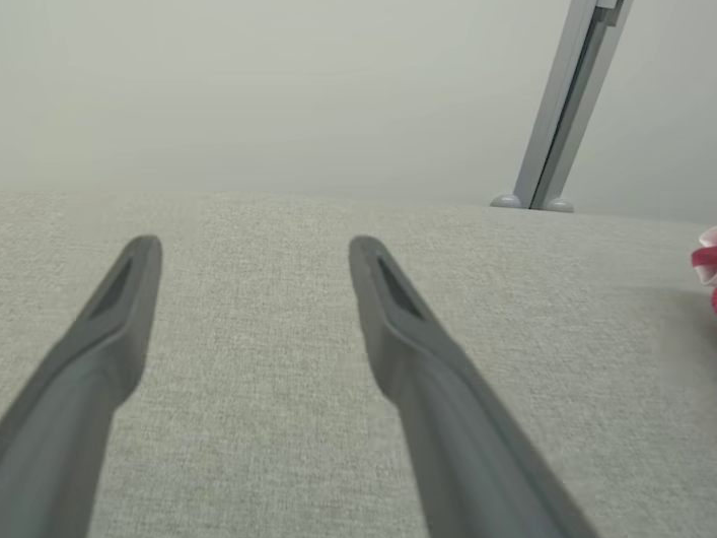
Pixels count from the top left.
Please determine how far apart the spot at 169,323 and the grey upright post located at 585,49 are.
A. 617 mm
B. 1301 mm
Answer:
A.
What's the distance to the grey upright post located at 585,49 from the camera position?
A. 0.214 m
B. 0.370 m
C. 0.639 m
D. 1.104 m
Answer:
C.
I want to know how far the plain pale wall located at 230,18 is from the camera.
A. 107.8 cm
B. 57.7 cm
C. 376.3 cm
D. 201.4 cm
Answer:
B.
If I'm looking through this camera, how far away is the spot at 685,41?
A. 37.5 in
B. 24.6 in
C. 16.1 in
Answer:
B.
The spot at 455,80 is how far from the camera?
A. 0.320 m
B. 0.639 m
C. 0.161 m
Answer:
B.
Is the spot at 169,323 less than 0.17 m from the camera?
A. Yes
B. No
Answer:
B.
